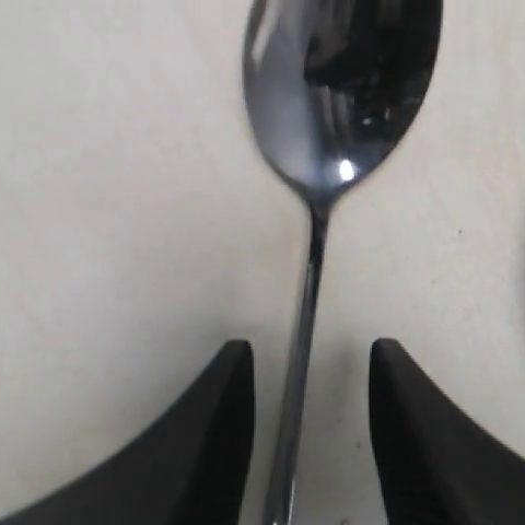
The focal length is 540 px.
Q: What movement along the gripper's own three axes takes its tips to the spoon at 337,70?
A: 0.005 metres to the right, 0.065 metres up, 0.015 metres forward
